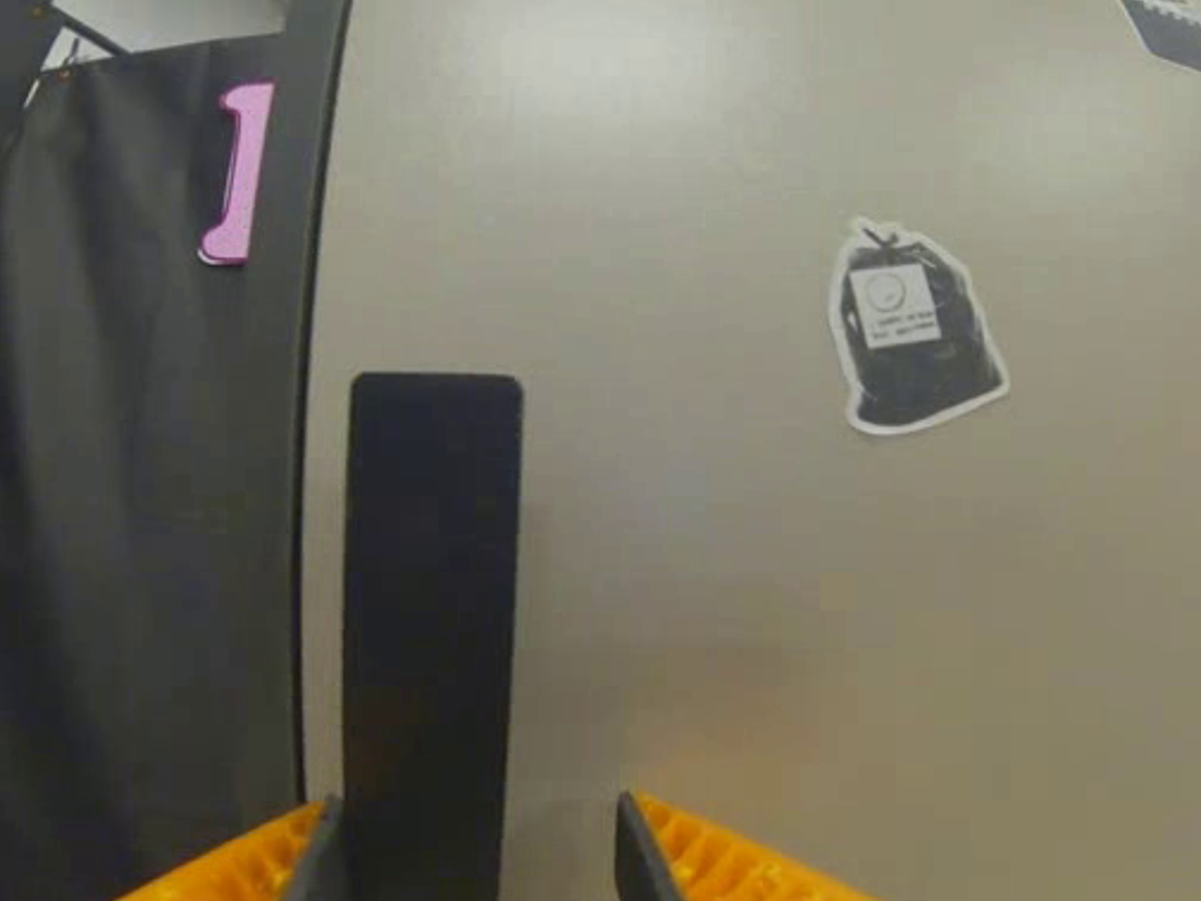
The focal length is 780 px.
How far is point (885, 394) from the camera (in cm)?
15.1
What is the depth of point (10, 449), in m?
0.93
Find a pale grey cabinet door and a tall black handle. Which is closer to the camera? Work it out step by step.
Pale grey cabinet door: pixel (859, 535), depth ≈ 15.0 cm
Tall black handle: pixel (432, 666), depth ≈ 13.0 cm
Depths: 13.0 < 15.0
Closer to the camera: tall black handle
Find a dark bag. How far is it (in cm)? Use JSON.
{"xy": [916, 327], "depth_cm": 15.1}
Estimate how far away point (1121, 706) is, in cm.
13.9
